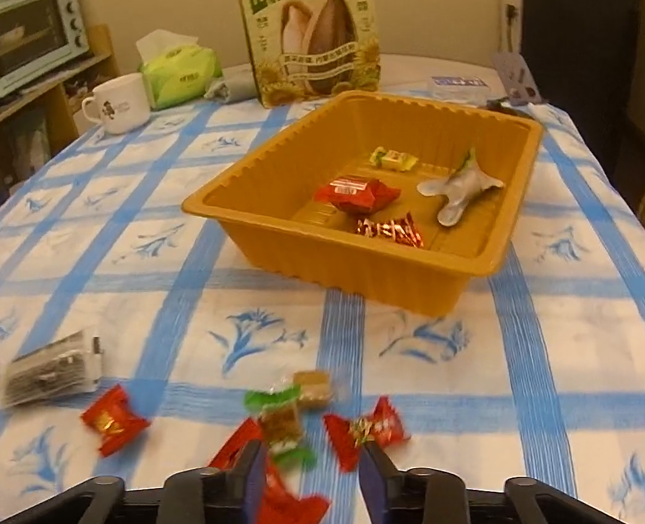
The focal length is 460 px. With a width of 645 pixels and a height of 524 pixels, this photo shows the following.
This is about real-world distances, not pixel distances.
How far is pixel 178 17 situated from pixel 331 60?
3.016 feet

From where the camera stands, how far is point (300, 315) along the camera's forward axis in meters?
0.309

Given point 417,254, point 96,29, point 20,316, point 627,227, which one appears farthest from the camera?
point 96,29

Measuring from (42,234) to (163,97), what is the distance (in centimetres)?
38.7

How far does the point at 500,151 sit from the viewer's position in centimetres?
43.2

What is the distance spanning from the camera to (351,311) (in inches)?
12.14

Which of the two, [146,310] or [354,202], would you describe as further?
[354,202]

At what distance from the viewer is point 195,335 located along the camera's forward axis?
302mm

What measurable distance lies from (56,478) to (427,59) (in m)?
0.931

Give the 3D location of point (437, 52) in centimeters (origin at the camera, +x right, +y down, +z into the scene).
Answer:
(33.4, -63.0, 124.8)

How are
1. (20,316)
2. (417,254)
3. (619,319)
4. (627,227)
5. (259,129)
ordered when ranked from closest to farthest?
(417,254) < (619,319) < (20,316) < (627,227) < (259,129)

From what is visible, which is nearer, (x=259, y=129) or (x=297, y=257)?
(x=297, y=257)

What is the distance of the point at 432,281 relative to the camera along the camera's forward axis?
26.8cm

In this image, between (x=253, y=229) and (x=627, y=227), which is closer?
(x=253, y=229)

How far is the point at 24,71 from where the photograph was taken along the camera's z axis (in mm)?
1067

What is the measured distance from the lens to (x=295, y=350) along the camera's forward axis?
0.936 ft

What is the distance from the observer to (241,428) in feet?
0.706

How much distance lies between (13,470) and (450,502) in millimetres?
276

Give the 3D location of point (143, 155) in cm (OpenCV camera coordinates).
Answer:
(-23.7, -14.9, 58.2)

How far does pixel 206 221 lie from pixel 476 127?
0.914 feet

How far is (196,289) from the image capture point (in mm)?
342

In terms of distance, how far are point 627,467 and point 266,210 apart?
31.9 centimetres

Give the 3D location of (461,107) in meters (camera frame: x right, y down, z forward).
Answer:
(0.140, -0.161, 0.441)
